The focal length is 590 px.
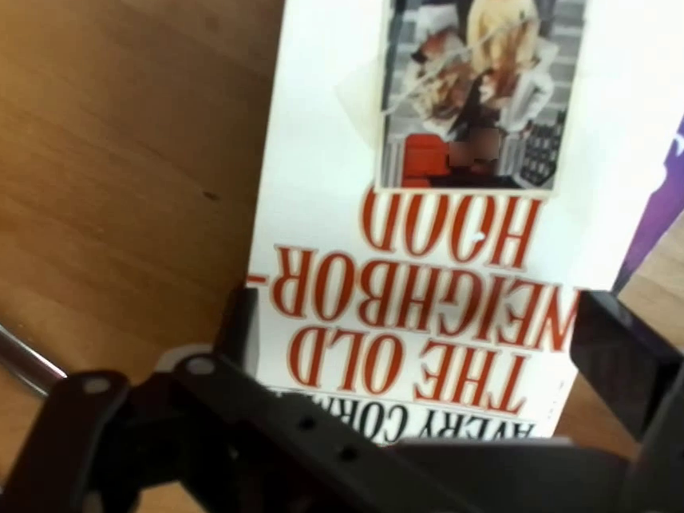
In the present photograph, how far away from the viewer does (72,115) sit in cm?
19.6

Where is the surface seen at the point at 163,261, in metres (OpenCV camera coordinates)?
(-0.068, 0.002, 0.219)

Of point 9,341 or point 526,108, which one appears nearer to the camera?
point 526,108

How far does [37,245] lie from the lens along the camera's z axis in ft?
0.704

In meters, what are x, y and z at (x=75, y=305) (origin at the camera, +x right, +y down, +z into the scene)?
(-0.105, 0.020, 0.225)

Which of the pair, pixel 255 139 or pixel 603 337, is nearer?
pixel 603 337

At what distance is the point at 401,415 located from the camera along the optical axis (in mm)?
189

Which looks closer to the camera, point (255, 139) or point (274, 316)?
point (274, 316)

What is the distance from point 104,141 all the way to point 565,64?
0.486 feet

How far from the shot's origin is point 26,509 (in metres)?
0.078

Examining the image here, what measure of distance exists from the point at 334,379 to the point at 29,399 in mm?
145

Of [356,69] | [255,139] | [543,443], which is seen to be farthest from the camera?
[255,139]

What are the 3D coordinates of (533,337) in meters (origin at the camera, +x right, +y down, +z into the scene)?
(0.057, 0.024, 0.180)

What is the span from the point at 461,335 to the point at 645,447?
0.089 m

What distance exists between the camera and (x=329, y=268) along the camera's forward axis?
16.7cm

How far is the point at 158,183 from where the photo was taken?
20.7 cm

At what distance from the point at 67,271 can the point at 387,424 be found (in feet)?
0.436

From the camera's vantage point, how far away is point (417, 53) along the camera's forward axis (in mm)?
145

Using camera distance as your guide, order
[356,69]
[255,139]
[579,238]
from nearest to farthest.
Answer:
1. [356,69]
2. [579,238]
3. [255,139]

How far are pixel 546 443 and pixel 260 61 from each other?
0.145 metres

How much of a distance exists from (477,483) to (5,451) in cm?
24.2

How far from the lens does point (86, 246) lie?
0.216 meters

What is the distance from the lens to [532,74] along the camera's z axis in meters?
0.149
